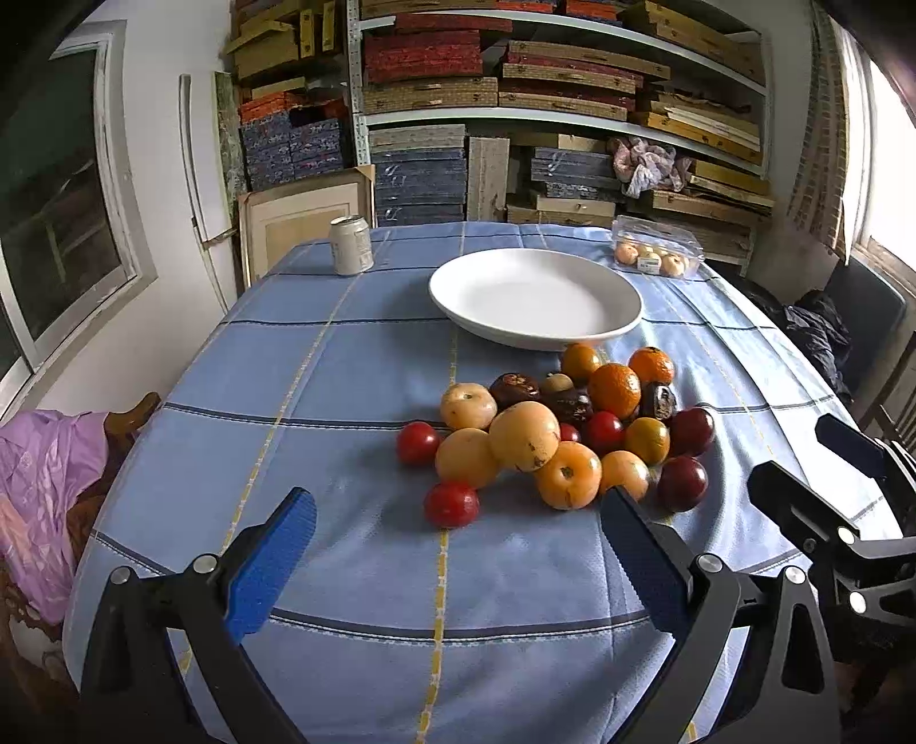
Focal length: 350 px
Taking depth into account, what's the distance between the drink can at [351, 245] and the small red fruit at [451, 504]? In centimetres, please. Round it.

43 centimetres

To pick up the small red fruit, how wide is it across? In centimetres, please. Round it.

3 centimetres

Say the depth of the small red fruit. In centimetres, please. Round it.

20 centimetres

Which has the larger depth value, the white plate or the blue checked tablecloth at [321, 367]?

The white plate

